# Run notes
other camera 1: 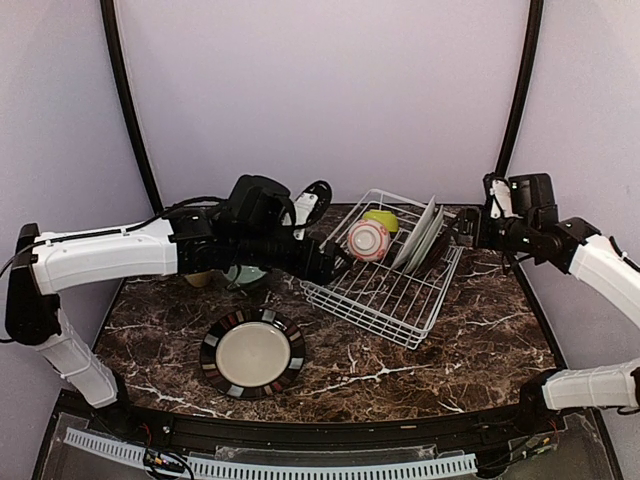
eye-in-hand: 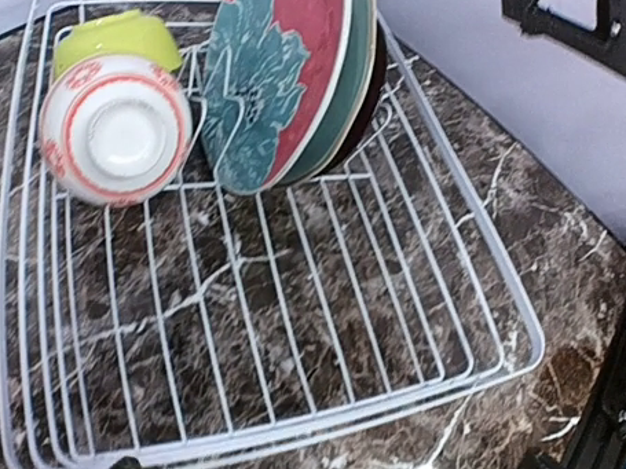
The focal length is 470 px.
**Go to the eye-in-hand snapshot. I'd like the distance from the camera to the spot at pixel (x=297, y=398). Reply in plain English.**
32.8 centimetres or so.

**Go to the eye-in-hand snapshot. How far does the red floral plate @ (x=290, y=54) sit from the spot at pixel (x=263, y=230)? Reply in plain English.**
I get 14.5 centimetres.

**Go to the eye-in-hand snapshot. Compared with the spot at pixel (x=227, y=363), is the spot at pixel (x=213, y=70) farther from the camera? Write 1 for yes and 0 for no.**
1

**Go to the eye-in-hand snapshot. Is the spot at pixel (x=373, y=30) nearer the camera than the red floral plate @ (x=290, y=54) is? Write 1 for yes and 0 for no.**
1

